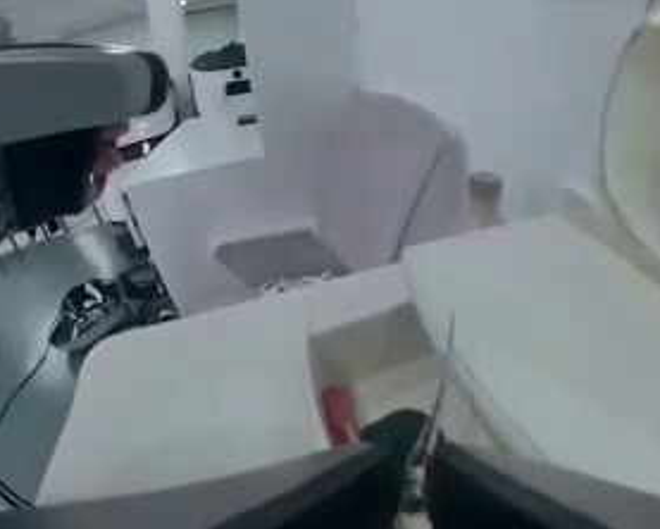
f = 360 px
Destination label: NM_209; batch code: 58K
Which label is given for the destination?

NM_209

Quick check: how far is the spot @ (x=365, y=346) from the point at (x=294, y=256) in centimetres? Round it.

76

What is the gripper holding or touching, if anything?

It seems to be holding a thin, pointed metal tool between its dark fingers.

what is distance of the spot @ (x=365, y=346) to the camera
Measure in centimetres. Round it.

22

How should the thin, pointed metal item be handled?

Carefully, keeping clear of the tip

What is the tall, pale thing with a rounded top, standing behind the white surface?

It looks like the padded back of a seat.

